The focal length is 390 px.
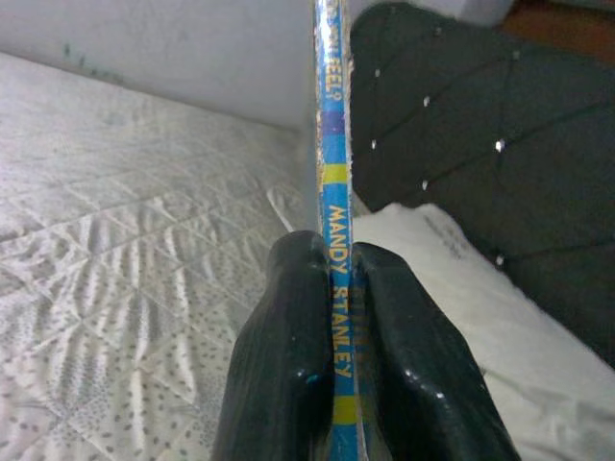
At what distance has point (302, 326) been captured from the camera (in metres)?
0.06

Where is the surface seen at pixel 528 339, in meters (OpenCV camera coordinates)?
(0.327, 0.166, 0.587)

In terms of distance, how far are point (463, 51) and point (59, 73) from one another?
110.3 cm

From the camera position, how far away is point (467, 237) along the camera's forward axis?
0.87m

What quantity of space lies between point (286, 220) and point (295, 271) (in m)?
0.87

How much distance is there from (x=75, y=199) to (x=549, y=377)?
81.4cm

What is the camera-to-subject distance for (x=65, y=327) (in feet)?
1.63

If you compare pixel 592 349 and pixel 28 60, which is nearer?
pixel 592 349

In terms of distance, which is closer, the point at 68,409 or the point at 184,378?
the point at 68,409

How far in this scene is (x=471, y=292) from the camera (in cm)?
64.5

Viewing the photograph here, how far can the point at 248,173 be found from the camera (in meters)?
1.06

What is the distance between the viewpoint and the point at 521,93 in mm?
813

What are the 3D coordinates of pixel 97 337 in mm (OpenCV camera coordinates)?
(-277, 140, 503)

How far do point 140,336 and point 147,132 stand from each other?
67.3 centimetres

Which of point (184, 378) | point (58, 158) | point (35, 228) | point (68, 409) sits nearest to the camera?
point (68, 409)

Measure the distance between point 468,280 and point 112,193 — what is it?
0.68 metres

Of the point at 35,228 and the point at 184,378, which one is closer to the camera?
the point at 184,378

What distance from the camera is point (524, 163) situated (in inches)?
30.70

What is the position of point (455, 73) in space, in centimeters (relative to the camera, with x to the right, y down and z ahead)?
(35.4, -38.3, 95.0)

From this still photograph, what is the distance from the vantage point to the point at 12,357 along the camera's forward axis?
44.3cm

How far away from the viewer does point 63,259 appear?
0.58m

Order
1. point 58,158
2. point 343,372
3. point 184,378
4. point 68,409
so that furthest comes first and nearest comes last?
1. point 58,158
2. point 184,378
3. point 68,409
4. point 343,372

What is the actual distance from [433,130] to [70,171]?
824mm
